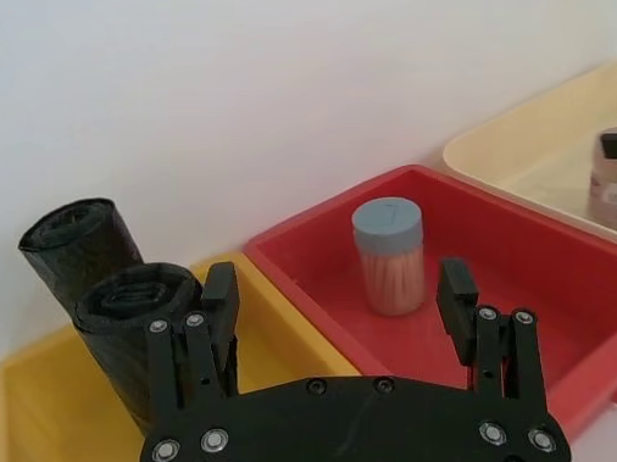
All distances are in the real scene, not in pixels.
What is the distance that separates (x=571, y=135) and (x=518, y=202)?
281 millimetres

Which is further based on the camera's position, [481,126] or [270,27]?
[481,126]

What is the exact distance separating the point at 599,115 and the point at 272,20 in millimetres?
461

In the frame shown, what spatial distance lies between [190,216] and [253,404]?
0.843 feet

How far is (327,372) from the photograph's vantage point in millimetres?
267

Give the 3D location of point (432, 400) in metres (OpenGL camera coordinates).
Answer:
(0.029, -0.039, -0.109)

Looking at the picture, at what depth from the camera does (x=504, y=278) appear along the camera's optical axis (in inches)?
15.06

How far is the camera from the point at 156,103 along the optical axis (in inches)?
12.25

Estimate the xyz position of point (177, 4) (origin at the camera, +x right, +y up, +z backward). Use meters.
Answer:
(-0.081, 0.140, -0.296)

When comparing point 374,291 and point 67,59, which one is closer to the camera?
point 67,59

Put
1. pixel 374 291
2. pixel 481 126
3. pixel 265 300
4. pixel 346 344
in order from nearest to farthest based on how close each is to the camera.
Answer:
pixel 346 344 < pixel 265 300 < pixel 374 291 < pixel 481 126

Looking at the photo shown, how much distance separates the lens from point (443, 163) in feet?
1.402

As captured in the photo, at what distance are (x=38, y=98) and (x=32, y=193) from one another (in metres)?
0.057

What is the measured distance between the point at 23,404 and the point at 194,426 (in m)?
0.270

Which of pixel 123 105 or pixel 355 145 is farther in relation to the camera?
pixel 355 145

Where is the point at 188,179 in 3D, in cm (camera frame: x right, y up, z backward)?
(-8.4, 3.6, -34.1)

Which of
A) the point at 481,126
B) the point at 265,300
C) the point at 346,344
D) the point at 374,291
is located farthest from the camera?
the point at 481,126

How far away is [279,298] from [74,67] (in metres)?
0.185

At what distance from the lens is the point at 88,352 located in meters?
0.335

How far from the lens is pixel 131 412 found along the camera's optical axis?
20.5 cm

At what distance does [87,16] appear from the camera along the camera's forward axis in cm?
27.4

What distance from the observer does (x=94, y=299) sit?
191 mm

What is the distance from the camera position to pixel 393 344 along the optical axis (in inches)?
13.91
